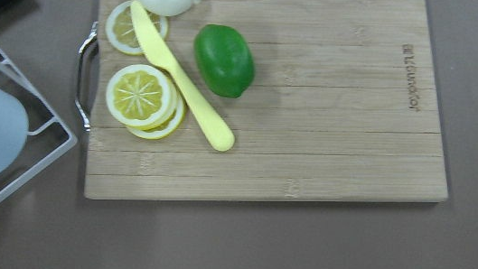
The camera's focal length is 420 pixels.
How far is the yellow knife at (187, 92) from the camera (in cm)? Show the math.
True size ≈ 16.9 cm
Endpoints: (130, 11), (228, 150)
Size in the image = √((228 − 130)² + (150 − 11)²) = 170 px
Distance = focal length × true size ÷ size in the image = 420 × 16.9 ÷ 170 = 41.8 cm
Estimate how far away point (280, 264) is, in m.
0.381
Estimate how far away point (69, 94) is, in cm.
41.0
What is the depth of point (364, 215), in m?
0.396
